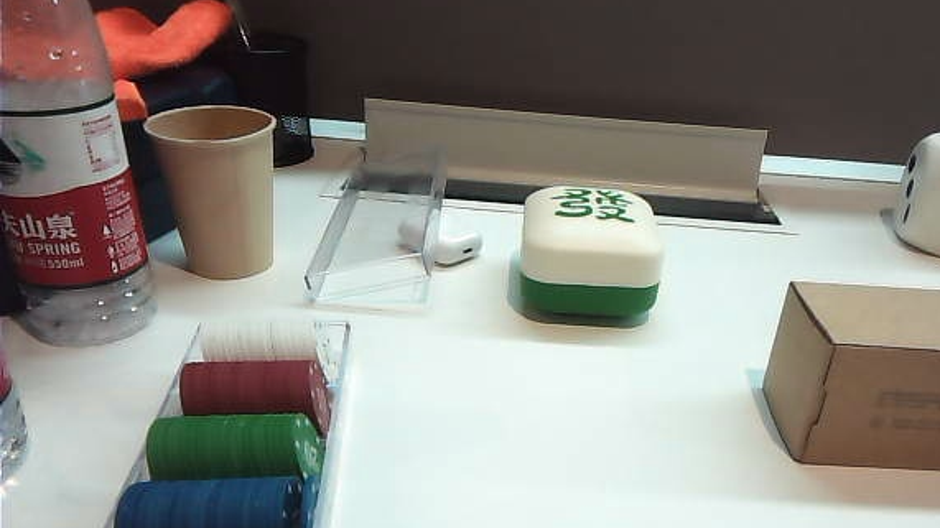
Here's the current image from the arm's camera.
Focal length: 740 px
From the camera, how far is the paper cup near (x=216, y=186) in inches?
17.5
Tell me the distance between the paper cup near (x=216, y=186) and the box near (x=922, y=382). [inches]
15.5
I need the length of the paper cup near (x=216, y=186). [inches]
4.3
